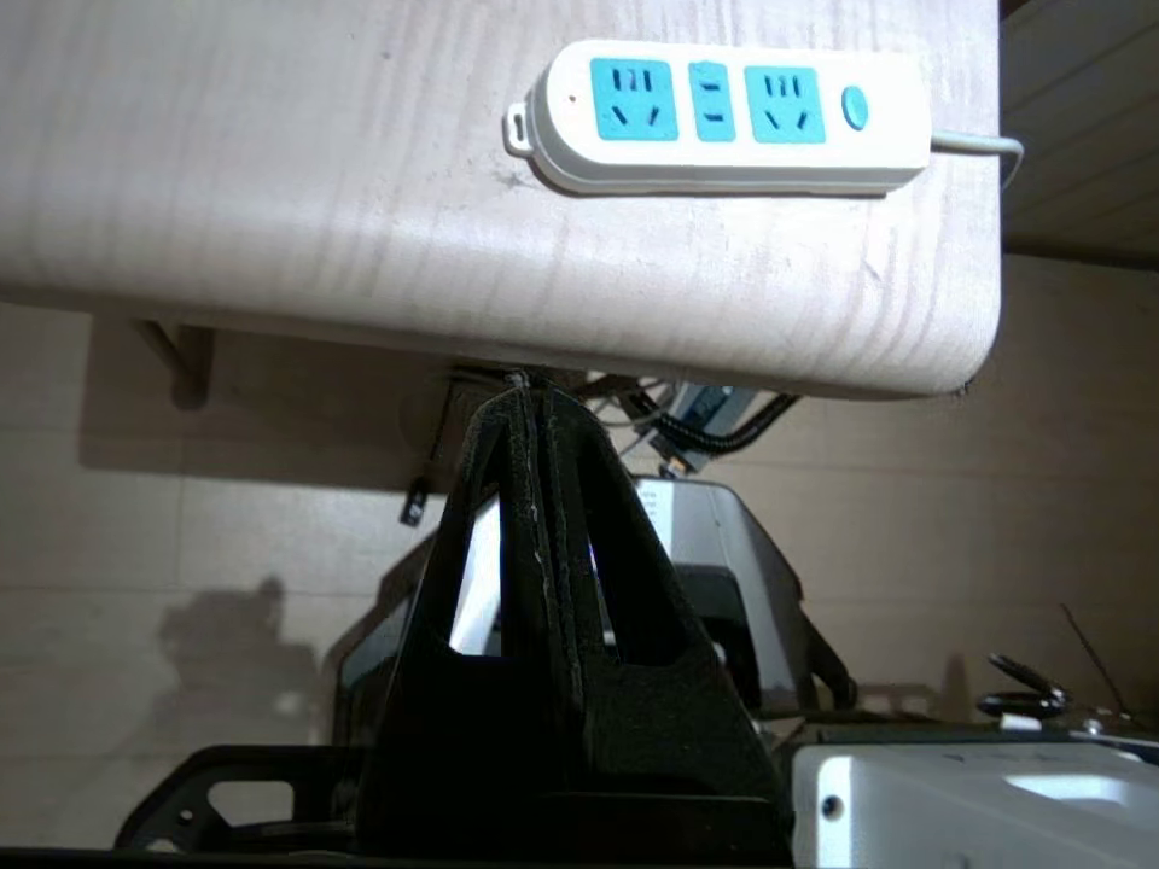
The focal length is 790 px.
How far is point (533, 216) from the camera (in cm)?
32.2
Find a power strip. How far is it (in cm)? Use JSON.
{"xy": [647, 116], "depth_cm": 30.1}
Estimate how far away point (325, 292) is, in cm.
31.6
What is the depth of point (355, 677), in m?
0.858
